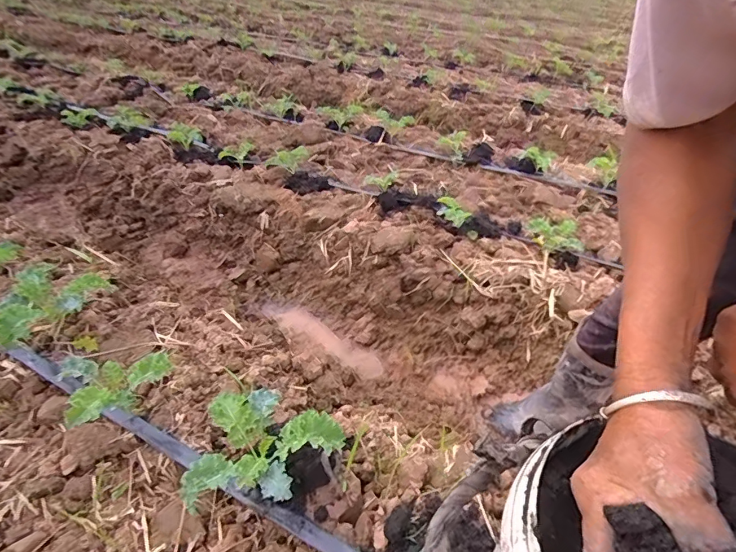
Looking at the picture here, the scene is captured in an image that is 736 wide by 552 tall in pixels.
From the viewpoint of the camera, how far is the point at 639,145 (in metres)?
0.325

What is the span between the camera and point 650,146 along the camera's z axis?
316 millimetres

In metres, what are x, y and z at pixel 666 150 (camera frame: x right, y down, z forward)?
(0.206, -0.087, 0.306)

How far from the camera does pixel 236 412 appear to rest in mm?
530

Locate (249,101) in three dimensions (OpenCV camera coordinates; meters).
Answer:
(-0.530, -0.779, 1.980)

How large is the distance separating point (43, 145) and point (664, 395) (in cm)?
212.0

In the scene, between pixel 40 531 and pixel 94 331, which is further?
pixel 94 331

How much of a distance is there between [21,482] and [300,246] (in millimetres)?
751

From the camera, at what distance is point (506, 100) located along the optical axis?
2260 mm

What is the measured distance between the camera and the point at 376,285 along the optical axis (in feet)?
3.568

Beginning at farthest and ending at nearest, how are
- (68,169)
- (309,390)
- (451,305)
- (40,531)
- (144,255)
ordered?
1. (68,169)
2. (144,255)
3. (451,305)
4. (309,390)
5. (40,531)

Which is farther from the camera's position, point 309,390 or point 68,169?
point 68,169

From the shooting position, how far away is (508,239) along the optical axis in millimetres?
1130

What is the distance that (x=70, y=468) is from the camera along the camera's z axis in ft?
1.948

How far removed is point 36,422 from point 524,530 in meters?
0.701

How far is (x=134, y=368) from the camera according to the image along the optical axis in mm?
602

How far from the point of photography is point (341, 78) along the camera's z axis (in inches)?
99.66

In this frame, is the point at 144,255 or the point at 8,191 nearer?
the point at 144,255

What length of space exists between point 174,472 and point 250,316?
1.781ft

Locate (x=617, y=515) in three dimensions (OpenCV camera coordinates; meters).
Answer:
(0.138, 0.132, 0.246)

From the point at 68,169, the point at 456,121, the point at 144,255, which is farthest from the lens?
the point at 456,121

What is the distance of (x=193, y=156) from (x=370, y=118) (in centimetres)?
69.4

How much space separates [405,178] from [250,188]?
1.612ft
